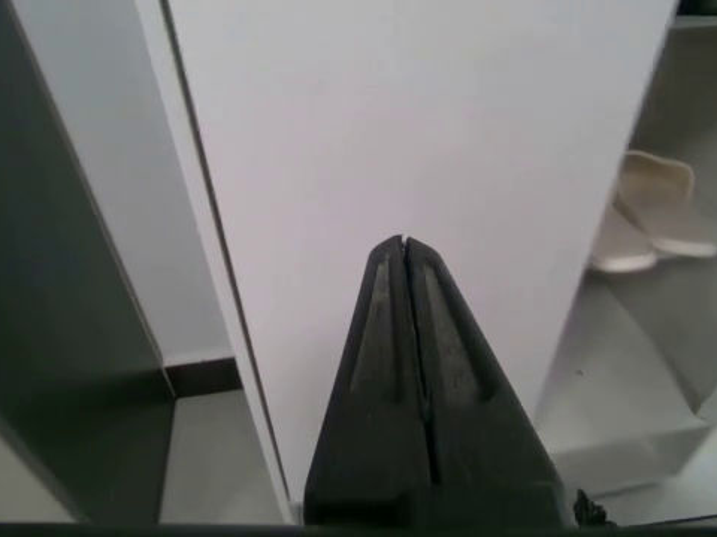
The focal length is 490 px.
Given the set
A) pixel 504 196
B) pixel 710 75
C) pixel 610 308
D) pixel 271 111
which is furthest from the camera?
pixel 610 308

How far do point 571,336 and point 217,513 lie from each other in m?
0.516

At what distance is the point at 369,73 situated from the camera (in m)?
0.238

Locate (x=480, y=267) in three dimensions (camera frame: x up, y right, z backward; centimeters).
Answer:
(0.0, 8.4, -33.1)

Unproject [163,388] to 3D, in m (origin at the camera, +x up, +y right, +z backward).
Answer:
(-0.177, -0.285, -0.712)

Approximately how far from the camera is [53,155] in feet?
1.548

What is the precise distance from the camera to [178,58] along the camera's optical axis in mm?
221

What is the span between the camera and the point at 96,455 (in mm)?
483

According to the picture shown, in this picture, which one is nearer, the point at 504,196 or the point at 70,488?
the point at 504,196

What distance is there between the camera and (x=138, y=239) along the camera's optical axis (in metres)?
0.594

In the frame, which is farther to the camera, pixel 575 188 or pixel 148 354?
pixel 148 354

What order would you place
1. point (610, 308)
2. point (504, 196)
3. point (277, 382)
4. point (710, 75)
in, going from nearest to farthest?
point (504, 196), point (277, 382), point (710, 75), point (610, 308)

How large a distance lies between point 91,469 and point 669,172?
0.658 m

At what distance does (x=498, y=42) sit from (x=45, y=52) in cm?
43.1

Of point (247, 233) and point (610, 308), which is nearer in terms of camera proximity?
point (247, 233)

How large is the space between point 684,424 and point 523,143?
1.491 feet

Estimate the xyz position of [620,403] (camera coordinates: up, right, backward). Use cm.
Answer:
(-16.0, 31.0, -56.3)

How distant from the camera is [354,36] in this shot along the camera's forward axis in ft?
0.742

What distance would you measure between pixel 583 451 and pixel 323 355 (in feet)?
1.158

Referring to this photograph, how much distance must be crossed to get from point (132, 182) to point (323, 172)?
369 mm

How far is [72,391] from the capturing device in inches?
17.92

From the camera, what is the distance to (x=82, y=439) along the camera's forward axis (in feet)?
1.515

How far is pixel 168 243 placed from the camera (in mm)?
604
